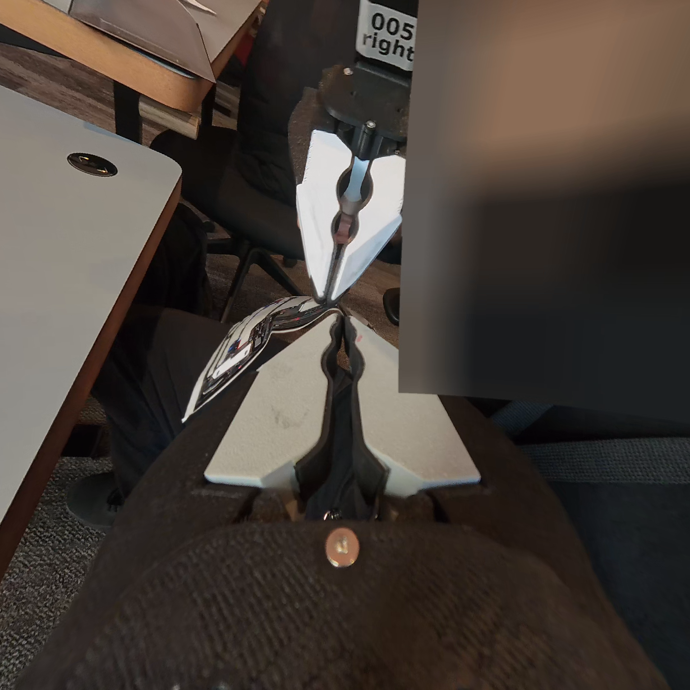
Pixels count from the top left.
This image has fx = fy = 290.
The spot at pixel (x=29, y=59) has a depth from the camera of 147.6 cm.
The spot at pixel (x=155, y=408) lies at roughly 32.1 cm from the camera.
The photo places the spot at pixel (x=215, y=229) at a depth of 131.6 cm.
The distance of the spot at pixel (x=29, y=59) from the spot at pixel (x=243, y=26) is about 182.4 cm.
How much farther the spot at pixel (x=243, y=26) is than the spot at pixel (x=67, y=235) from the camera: 39.2 cm.
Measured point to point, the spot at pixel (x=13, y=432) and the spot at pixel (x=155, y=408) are 19.4 cm apart.
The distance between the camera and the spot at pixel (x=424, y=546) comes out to 5.0 cm.
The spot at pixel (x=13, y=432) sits 13.7 cm from the camera.
